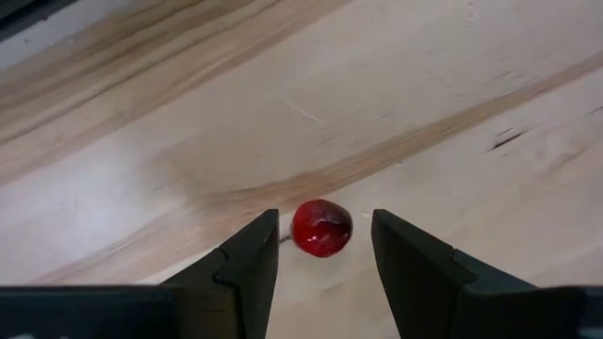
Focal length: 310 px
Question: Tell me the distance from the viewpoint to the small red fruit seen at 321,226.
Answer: That's 4.3 inches.

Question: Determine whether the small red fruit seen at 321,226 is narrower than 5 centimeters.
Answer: Yes.

